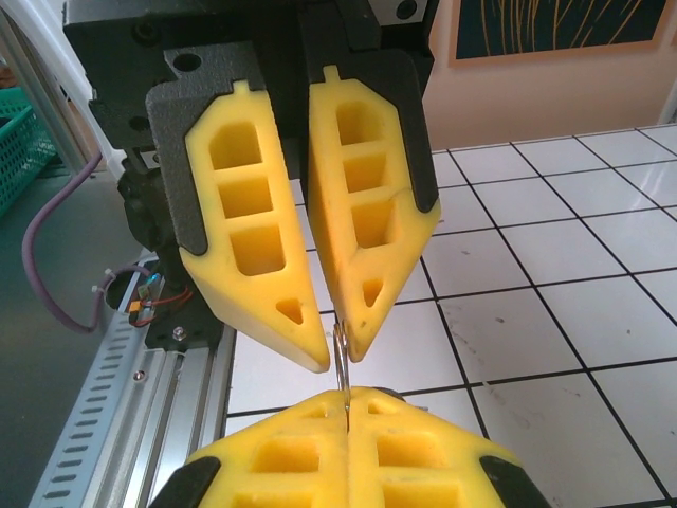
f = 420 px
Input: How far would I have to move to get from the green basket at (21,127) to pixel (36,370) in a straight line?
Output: 435 mm
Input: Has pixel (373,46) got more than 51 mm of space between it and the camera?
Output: yes
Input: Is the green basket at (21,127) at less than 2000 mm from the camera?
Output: yes
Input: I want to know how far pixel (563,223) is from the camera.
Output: 490 mm
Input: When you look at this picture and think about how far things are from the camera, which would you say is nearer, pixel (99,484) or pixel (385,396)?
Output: pixel (385,396)
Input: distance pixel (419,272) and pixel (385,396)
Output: 372 mm
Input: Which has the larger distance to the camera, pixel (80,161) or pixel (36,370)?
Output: pixel (80,161)
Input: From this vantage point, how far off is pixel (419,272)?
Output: 447 mm
